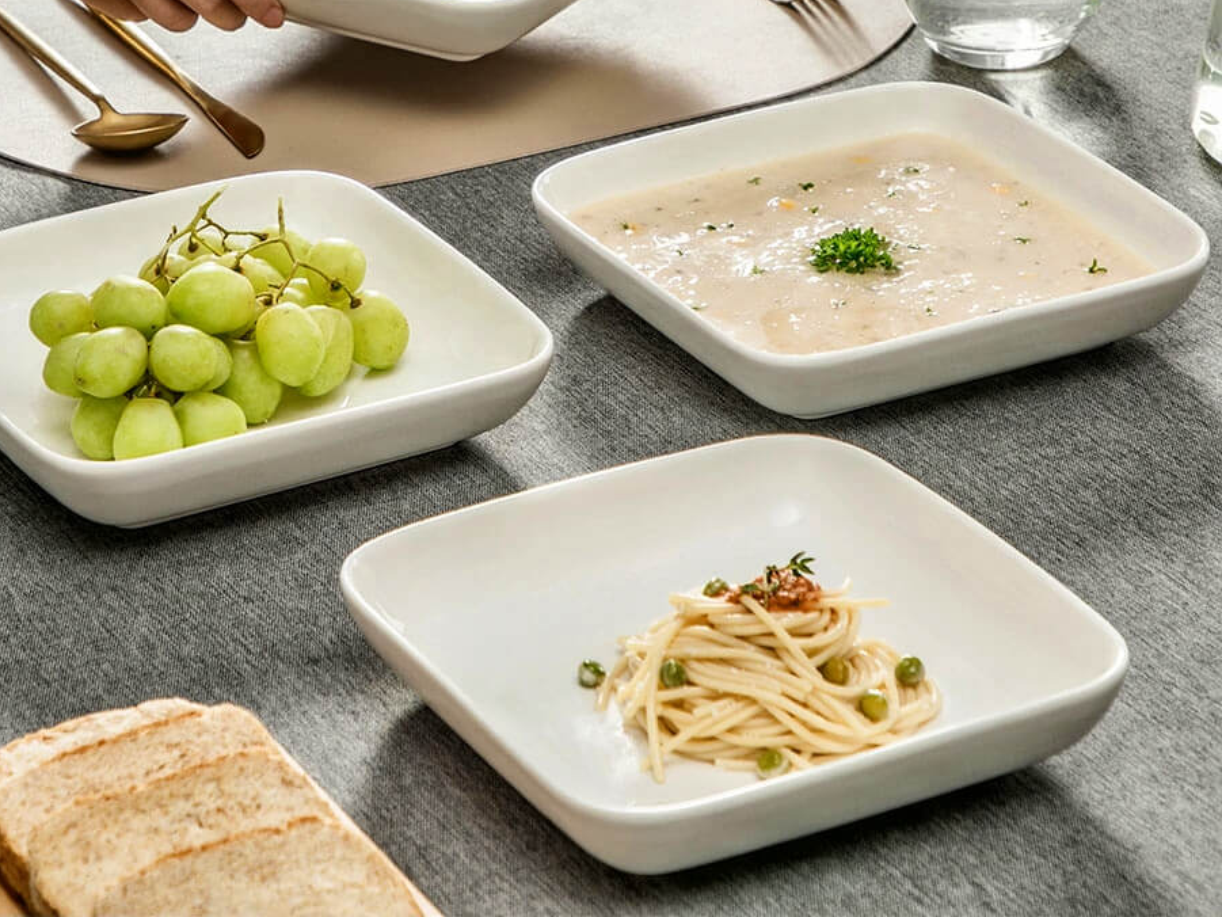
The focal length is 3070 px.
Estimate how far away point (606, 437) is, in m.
1.12
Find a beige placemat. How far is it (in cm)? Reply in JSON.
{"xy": [436, 102], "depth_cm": 137.8}
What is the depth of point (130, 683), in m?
1.01
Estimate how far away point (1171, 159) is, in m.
1.29
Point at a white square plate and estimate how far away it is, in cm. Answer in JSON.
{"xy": [695, 528], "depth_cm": 104.8}
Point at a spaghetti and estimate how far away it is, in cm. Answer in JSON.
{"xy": [765, 676], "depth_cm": 95.3}
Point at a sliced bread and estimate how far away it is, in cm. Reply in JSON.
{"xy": [110, 773], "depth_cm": 92.1}
